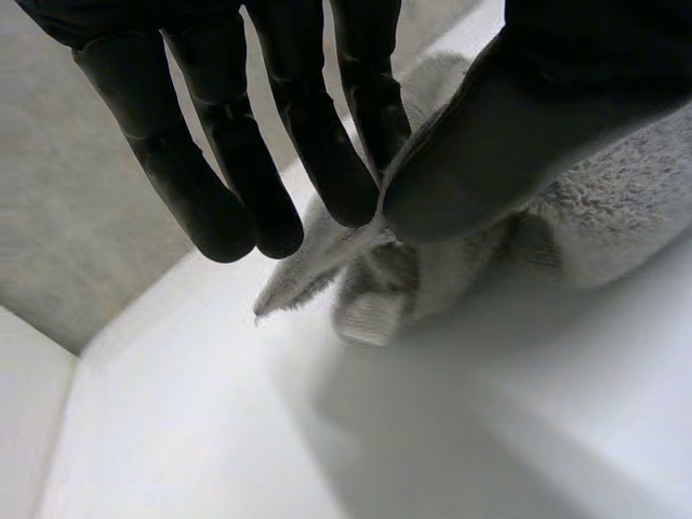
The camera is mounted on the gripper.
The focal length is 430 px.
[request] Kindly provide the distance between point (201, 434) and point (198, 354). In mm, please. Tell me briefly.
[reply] A string stretched from point (201, 434) to point (198, 354) would measure 105 mm.
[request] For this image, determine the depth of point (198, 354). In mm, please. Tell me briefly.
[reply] From the lens, point (198, 354) is about 409 mm away.
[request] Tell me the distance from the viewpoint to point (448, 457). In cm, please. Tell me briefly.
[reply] The estimated depth of point (448, 457) from the camera is 20 cm.
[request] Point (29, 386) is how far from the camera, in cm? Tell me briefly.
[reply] The estimated depth of point (29, 386) from the camera is 50 cm.
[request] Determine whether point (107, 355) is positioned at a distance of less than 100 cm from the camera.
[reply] Yes.
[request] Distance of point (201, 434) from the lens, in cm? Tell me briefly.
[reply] Along the camera's viewing axis, point (201, 434) is 32 cm out.
